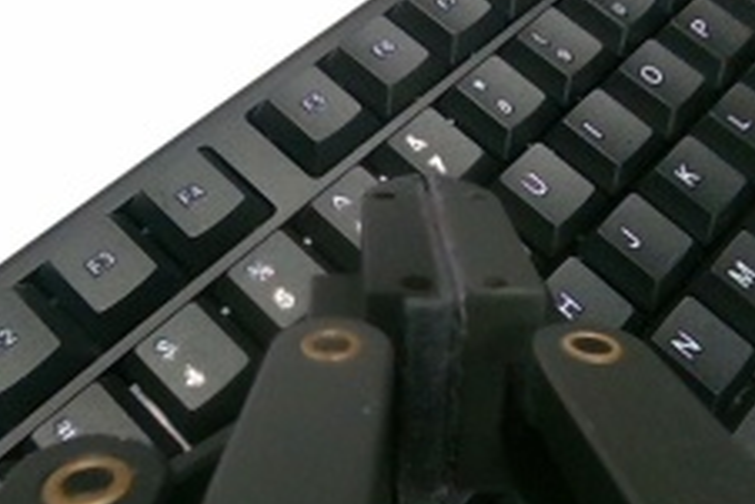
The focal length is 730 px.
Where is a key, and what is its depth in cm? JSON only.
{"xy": [315, 118], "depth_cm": 13.1}
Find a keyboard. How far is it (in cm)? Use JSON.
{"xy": [746, 95], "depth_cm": 14.3}
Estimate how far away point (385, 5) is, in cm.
14.7
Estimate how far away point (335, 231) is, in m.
0.123
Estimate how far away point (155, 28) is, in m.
0.166
